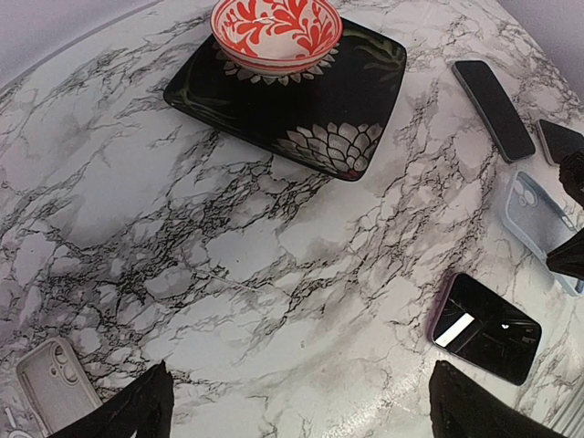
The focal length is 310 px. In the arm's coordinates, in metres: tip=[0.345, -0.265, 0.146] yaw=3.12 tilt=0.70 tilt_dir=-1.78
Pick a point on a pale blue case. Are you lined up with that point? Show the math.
Pale blue case: pixel (532, 216)
Going straight down, the gripper lands at: (274, 340)
Error right in the picture ≈ 0.285 m
Error up in the picture ≈ 0.103 m
Picture right, in the arm's axes = (cos(yaw), sin(yaw)) = (cos(3.12), sin(3.12)) = (-1.000, 0.022)
Picture up, in the arm's axes = (-sin(yaw), cos(yaw)) = (-0.022, -1.000)
Move = error right × picture right + error up × picture up = 0.285 × (-1.000, 0.022) + 0.103 × (-0.022, -1.000) = (-0.287, -0.097) m
Goal = tip + move = (0.345, -0.265) + (-0.287, -0.097) = (0.058, -0.362) m
Distance to move = √((-0.287)² + (-0.097)²) = 0.303 m
Lined up (within 0.02 m)? 0.303 ≥ 0.02, so no
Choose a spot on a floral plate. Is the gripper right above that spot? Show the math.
Floral plate: pixel (321, 118)
Going straight down, the gripper lands at: (274, 340)
Error right in the picture ≈ 0.042 m
Error up in the picture ≈ 0.190 m
Picture right, in the arm's axes = (cos(yaw), sin(yaw)) = (cos(3.12), sin(3.12)) = (-1.000, 0.022)
Picture up, in the arm's axes = (-sin(yaw), cos(yaw)) = (-0.022, -1.000)
Move = error right × picture right + error up × picture up = 0.042 × (-1.000, 0.022) + 0.190 × (-0.022, -1.000) = (-0.046, -0.189) m
Goal = tip + move = (0.345, -0.265) + (-0.046, -0.189) = (0.299, -0.454) m
Distance to move = √((-0.046)² + (-0.189)²) = 0.195 m
Lined up (within 0.02 m)? 0.195 ≥ 0.02, so no
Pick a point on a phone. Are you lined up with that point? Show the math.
Phone: pixel (494, 105)
Going straight down, the gripper lands at: (274, 340)
Error right in the picture ≈ 0.269 m
Error up in the picture ≈ 0.248 m
Picture right, in the arm's axes = (cos(yaw), sin(yaw)) = (cos(3.12), sin(3.12)) = (-1.000, 0.022)
Picture up, in the arm's axes = (-sin(yaw), cos(yaw)) = (-0.022, -1.000)
Move = error right × picture right + error up × picture up = 0.269 × (-1.000, 0.022) + 0.248 × (-0.022, -1.000) = (-0.274, -0.242) m
Goal = tip + move = (0.345, -0.265) + (-0.274, -0.242) = (0.071, -0.507) m
Distance to move = √((-0.274)² + (-0.242)²) = 0.366 m
Lined up (within 0.02 m)? 0.366 ≥ 0.02, so no
